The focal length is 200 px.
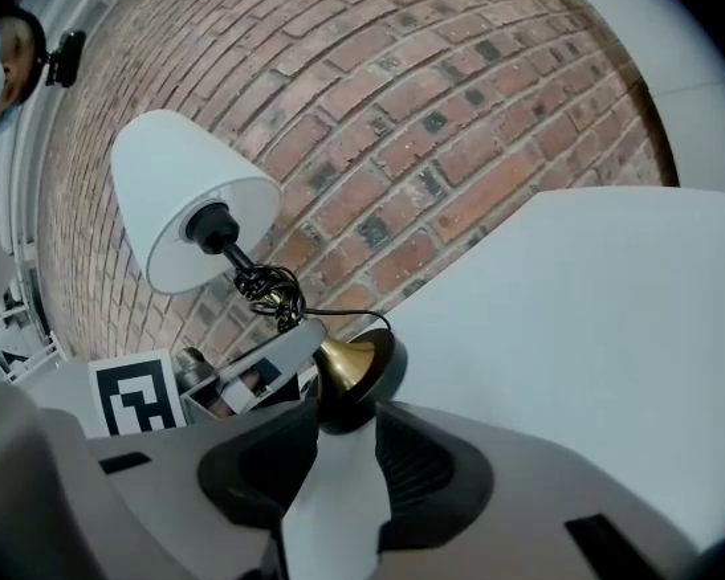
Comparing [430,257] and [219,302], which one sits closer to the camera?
[430,257]

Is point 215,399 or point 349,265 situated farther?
point 349,265

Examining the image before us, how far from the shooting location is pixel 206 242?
158mm

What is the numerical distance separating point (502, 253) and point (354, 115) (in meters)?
0.272

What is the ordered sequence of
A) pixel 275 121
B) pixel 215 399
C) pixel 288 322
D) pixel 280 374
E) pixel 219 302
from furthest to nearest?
pixel 219 302 > pixel 275 121 > pixel 288 322 > pixel 280 374 > pixel 215 399

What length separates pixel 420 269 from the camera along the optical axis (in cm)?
30.4

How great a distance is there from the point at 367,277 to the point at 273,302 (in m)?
0.164

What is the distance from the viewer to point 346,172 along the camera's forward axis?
0.868 feet

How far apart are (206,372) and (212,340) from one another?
0.336 m

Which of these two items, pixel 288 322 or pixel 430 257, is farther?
pixel 430 257

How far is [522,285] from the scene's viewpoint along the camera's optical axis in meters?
0.162

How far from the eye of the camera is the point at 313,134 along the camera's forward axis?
24.7 cm

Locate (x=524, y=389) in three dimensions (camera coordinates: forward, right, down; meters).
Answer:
(0.098, 0.101, 0.060)

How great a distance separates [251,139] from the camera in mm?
247

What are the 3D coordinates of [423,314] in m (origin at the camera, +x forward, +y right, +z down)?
(0.251, 0.078, 0.031)

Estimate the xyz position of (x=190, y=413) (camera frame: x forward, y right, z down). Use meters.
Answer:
(0.085, -0.106, 0.076)

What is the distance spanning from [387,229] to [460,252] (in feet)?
0.384

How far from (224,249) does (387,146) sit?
250 millimetres

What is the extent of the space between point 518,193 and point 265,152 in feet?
1.293

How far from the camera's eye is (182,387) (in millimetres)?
97

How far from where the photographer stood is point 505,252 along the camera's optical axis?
21.8 centimetres

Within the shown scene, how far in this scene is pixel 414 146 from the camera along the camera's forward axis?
0.250 meters

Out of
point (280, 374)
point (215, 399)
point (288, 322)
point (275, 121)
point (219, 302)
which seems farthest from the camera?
point (219, 302)
